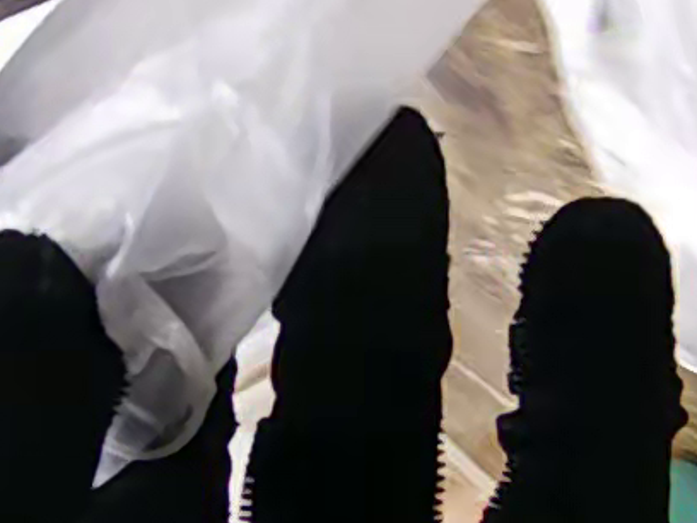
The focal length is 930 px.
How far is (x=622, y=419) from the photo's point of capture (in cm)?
11.3

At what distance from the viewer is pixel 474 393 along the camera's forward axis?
0.623 metres

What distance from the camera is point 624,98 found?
0.285 m

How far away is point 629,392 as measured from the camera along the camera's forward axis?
0.374ft

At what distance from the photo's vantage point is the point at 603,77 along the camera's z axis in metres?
0.288

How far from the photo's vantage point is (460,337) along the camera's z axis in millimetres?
567

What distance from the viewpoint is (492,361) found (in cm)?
54.6

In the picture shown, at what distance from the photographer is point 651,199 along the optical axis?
301 mm
